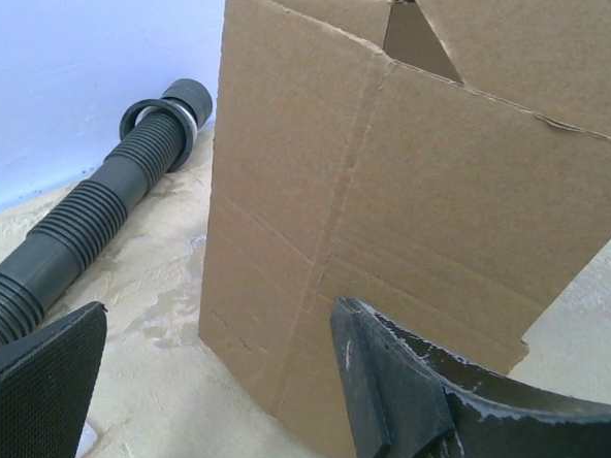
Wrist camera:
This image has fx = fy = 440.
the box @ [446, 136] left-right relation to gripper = Right.
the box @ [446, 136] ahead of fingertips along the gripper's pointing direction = 17 millimeters.
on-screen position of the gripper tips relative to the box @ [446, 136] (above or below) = Below.
